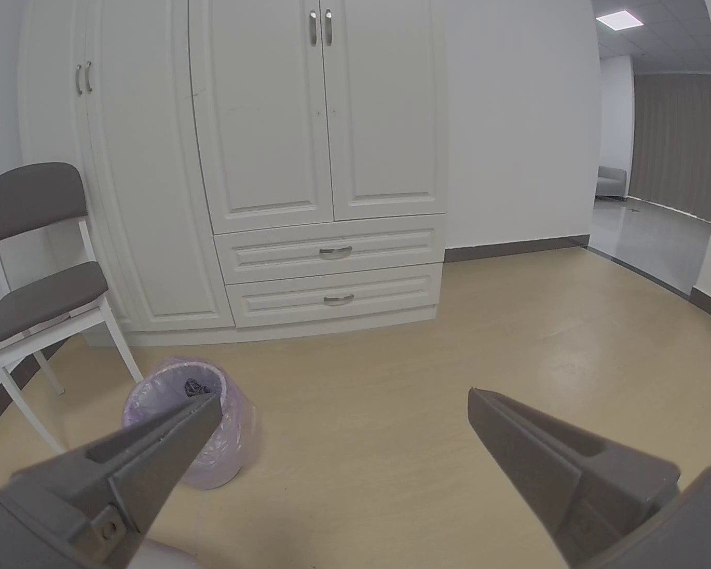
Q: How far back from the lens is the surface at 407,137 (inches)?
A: 30 in
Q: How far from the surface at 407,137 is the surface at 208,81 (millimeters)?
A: 630 mm
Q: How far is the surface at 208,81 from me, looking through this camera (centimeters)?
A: 58 cm
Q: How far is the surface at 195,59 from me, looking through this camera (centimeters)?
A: 54 cm
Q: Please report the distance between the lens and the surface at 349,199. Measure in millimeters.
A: 825 mm
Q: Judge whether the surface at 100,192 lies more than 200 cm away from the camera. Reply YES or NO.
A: NO
